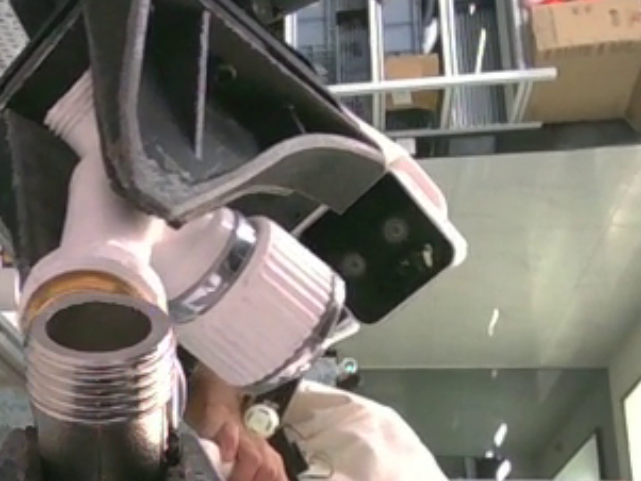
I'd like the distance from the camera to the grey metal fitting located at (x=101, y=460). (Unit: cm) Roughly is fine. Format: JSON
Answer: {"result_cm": 11}
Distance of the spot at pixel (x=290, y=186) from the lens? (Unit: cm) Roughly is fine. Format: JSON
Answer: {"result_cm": 26}
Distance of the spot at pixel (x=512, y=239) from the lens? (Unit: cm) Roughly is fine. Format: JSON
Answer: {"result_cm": 486}
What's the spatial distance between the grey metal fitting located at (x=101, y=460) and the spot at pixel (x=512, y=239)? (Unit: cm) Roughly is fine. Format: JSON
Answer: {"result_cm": 484}
